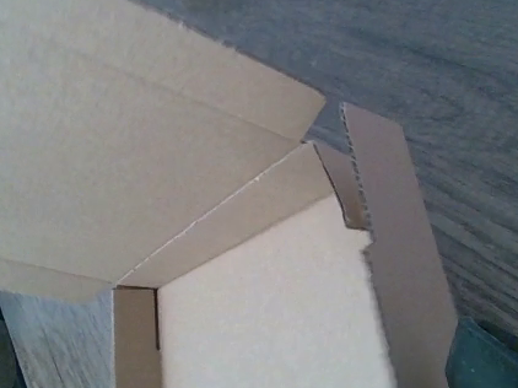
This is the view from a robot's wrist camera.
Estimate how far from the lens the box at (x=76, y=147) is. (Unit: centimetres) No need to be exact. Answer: 18
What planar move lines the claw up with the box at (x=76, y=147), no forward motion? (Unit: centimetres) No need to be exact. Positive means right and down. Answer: [-6, 0]
